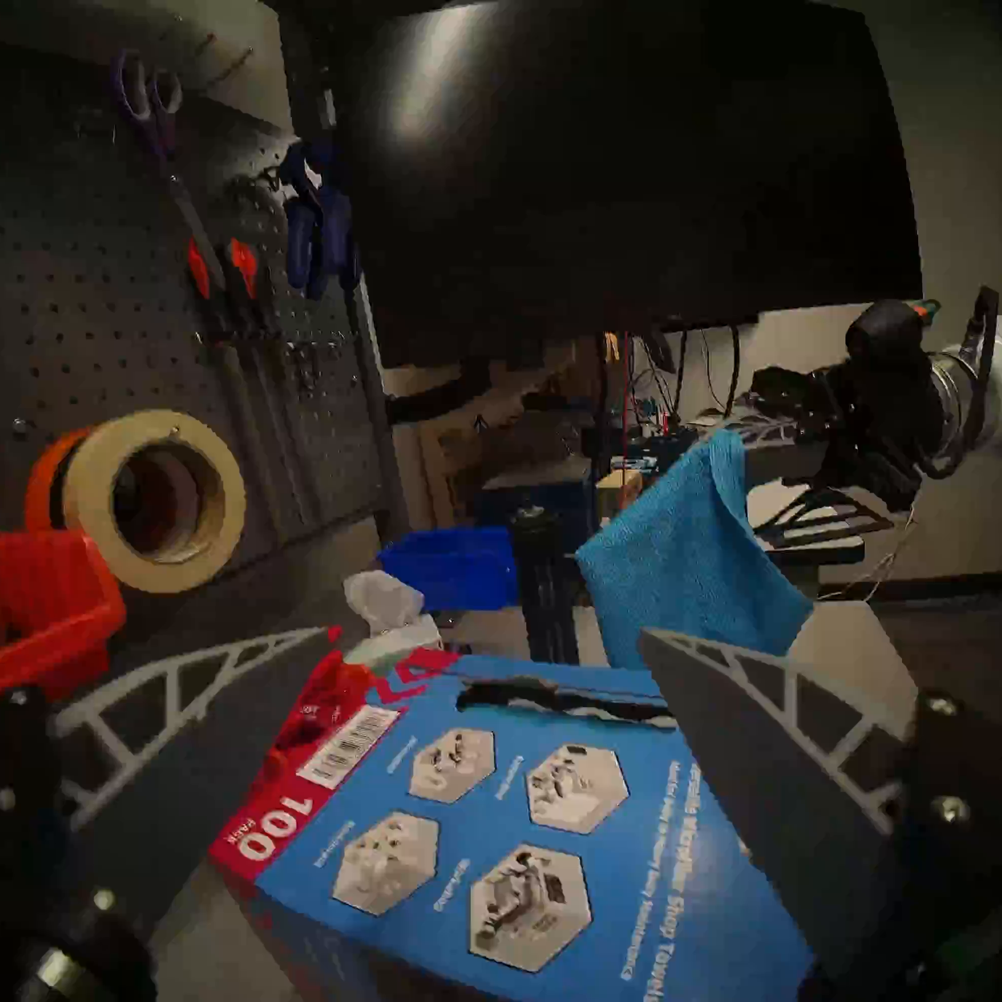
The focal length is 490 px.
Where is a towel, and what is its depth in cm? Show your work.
Pixel: (677, 561)
Endpoints: (595, 609), (756, 540)
Size in pixels = sqrt((756 - 595)**2 + (609 - 540)**2) = 175 px
Actual size ~ 9.9 cm
Depth = focal length * actual size / size in pixels = 490 * 9.9 / 175 = 27.7 cm
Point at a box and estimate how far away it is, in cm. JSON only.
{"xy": [488, 850], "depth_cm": 17.3}
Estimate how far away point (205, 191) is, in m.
0.451
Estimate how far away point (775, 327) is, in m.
1.939
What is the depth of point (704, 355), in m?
2.012
